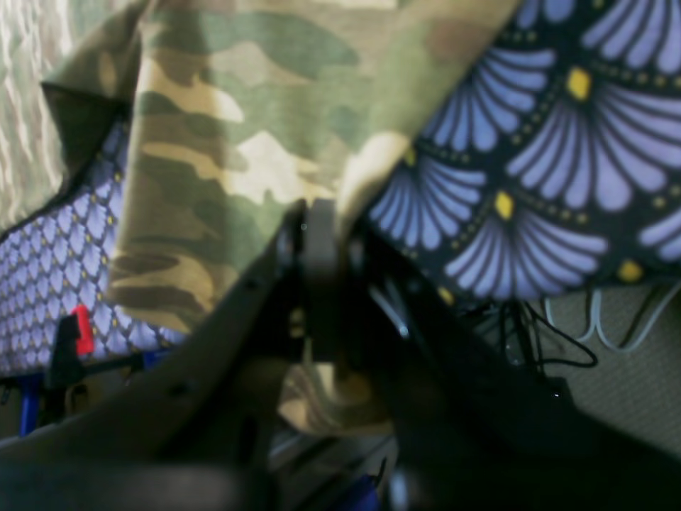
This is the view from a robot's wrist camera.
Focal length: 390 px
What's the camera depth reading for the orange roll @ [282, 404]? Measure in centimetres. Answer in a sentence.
I don't see any orange roll in this image.
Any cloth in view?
Yes
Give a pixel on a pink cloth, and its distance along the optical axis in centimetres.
I don't see the pink cloth anywhere in the frame.
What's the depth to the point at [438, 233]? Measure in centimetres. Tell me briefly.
Maybe 11.0 cm.
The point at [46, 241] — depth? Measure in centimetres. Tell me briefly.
33.5 cm from the camera.
